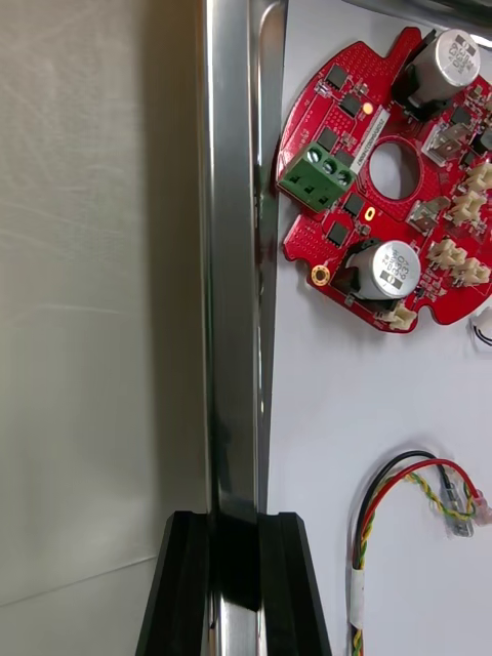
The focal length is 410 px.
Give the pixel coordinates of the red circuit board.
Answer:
(355, 209)

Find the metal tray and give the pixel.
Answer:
[232, 306]

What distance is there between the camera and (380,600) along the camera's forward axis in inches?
7.21

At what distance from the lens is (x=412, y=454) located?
180 millimetres
